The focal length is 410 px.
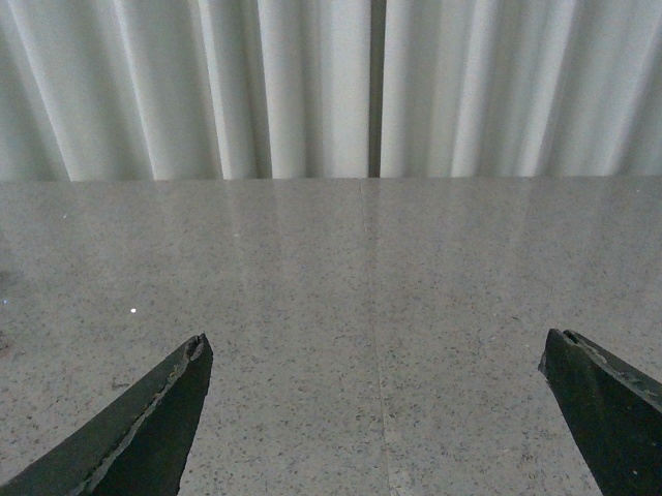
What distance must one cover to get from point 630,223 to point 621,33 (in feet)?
0.939

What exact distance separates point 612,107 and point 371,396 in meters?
0.621

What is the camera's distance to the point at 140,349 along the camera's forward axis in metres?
0.325

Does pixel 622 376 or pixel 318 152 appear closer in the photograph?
pixel 622 376

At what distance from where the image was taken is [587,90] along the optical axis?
0.628 meters

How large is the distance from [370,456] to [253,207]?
0.393 metres

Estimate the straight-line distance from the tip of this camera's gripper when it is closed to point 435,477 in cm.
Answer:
17.8

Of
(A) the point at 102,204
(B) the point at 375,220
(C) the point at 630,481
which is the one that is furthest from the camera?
(A) the point at 102,204

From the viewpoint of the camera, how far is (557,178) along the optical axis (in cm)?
66.0

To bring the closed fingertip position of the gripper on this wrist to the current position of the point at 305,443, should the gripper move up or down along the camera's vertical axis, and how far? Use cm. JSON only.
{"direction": "down", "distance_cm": 9.6}

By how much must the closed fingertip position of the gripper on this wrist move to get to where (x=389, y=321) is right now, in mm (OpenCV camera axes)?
(42, 37, 252)

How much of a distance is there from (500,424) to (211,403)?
0.191m

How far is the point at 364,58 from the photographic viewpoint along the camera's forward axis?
0.589 meters

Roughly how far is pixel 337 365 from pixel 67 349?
215 mm

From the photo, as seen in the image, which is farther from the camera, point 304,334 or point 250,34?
point 250,34

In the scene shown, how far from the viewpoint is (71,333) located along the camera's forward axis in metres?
0.342

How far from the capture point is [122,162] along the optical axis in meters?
0.694

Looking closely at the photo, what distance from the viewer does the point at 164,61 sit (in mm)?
602

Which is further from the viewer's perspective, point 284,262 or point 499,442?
point 284,262

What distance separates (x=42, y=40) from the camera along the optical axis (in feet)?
1.861

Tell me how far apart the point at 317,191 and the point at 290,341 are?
1.069 ft

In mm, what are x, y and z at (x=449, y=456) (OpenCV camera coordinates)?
(71, 122, 245)

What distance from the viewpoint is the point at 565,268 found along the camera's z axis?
42.5 cm

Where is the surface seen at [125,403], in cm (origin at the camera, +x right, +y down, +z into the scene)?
(-3.7, 2.7, 7.4)

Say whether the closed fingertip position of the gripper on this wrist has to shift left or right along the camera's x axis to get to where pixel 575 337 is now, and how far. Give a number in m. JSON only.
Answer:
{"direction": "right", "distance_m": 0.048}

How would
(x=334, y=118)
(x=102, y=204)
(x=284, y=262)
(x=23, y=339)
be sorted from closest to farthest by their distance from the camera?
(x=23, y=339), (x=284, y=262), (x=102, y=204), (x=334, y=118)

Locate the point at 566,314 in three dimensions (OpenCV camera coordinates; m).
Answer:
(0.206, 0.054, 0.359)
